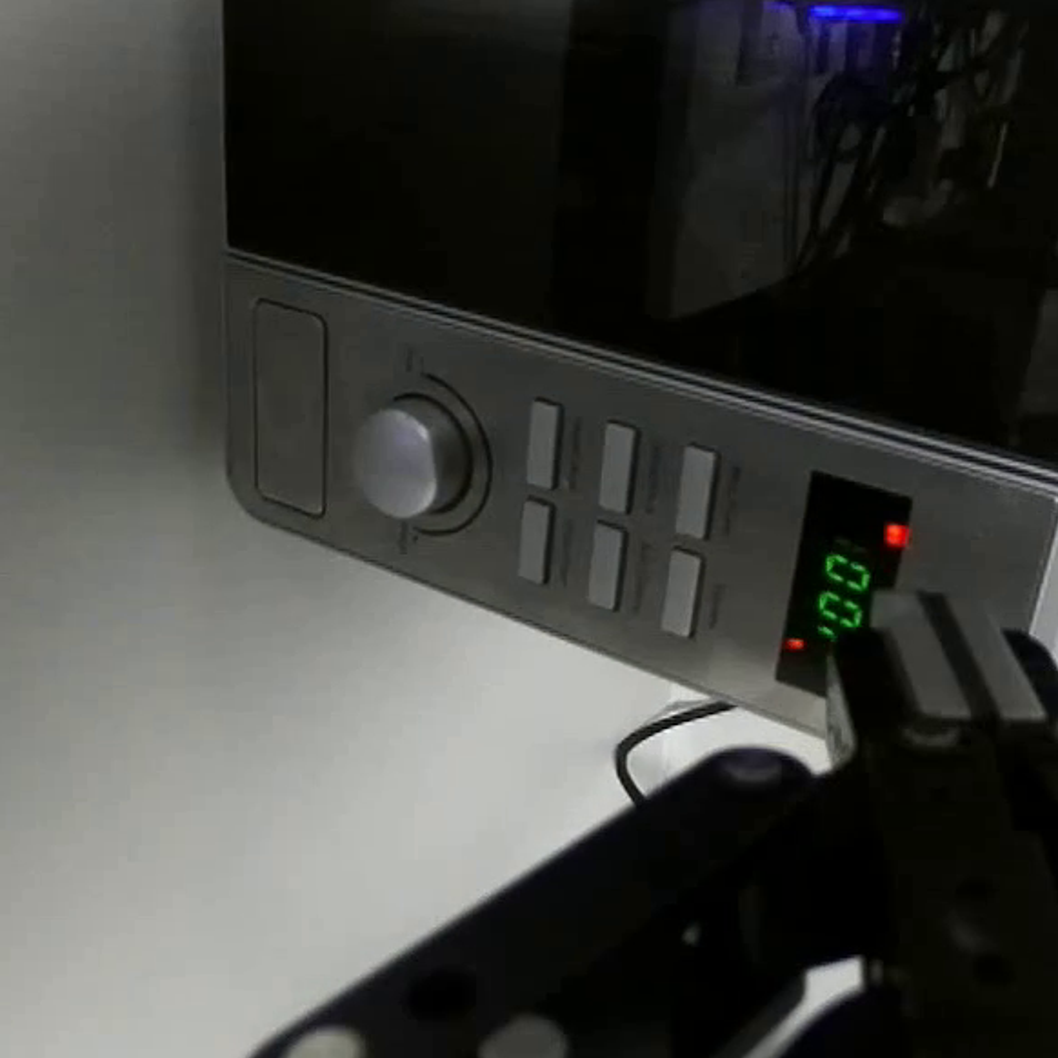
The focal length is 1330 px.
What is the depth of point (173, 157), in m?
0.382
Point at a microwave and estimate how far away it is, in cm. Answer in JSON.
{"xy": [746, 164], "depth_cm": 28.8}
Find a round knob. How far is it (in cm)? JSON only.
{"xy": [413, 459], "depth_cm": 34.6}
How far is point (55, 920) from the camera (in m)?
0.432
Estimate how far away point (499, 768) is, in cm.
67.3
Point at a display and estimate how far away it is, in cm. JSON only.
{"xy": [858, 519], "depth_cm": 29.9}
